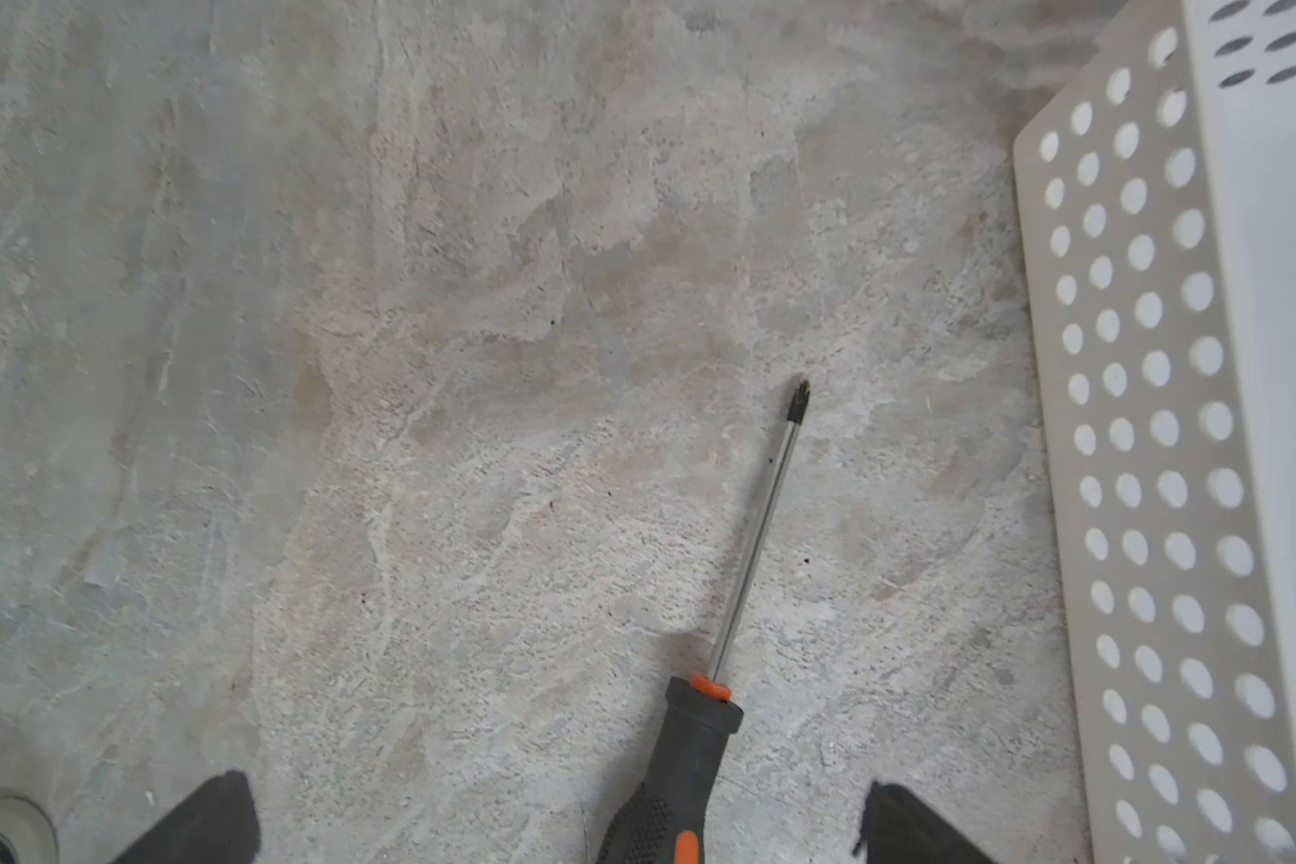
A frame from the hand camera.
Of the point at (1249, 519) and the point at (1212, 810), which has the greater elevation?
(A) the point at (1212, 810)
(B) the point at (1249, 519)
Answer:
B
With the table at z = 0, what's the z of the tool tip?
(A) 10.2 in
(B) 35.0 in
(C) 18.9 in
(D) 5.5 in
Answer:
D
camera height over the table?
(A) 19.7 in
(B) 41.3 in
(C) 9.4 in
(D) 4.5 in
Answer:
C
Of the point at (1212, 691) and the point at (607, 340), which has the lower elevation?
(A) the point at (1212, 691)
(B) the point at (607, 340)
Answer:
B
